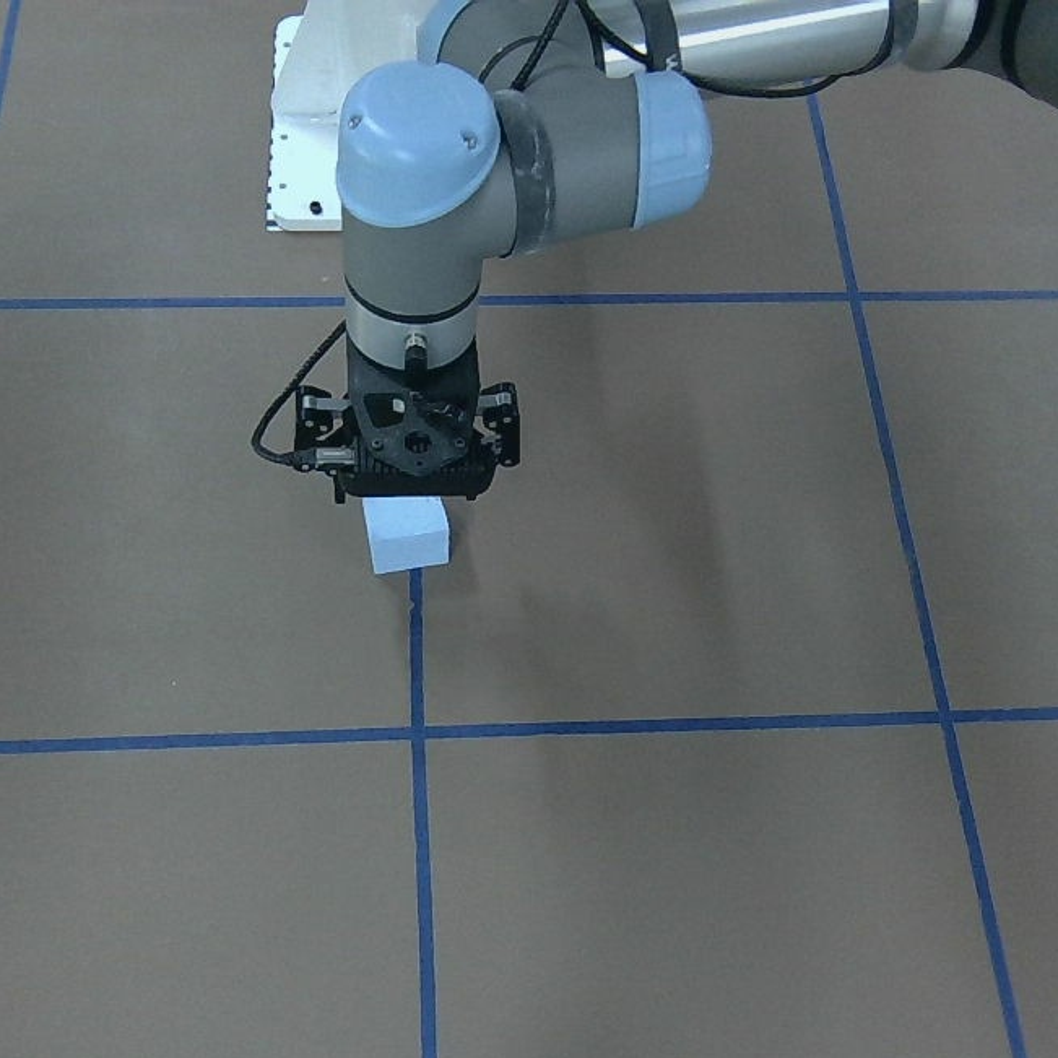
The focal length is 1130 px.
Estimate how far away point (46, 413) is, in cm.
92.8
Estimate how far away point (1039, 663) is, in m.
0.881
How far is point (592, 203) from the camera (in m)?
0.569
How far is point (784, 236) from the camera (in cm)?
105.2
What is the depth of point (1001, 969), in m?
0.782
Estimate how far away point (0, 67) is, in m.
1.083
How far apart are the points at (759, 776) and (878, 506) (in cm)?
25.9
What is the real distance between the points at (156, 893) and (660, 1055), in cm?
36.0
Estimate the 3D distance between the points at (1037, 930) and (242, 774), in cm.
57.4
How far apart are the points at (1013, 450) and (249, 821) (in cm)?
69.8
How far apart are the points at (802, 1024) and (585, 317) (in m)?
0.601
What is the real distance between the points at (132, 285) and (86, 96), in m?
0.231
